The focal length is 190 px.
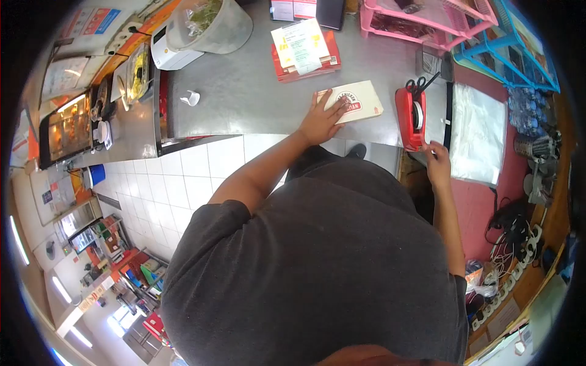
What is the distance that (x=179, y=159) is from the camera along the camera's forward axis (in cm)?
165.1

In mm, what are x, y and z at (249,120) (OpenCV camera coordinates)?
(-163, -248, 600)

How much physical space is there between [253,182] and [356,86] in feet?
1.283

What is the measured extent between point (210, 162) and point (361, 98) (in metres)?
1.479

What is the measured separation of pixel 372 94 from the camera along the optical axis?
17.57 inches

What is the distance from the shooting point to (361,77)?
496 millimetres

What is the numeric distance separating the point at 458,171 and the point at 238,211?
2.174 feet

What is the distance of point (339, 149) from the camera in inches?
49.71

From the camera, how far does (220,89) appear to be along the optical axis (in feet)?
1.940

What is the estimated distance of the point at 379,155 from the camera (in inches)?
49.00

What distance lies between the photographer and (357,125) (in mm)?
545

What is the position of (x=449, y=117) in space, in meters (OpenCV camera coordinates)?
(0.502, -0.246, 0.425)

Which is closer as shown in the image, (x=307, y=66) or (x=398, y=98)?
(x=307, y=66)

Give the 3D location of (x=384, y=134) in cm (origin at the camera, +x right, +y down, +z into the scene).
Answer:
(27.9, -18.5, 53.2)

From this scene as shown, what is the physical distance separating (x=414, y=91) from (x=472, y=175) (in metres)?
0.378

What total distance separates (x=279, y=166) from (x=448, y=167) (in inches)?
16.70

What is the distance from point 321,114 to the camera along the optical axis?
48.7cm

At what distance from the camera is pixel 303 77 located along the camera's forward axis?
50.6cm

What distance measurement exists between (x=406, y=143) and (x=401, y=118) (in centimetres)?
8.1
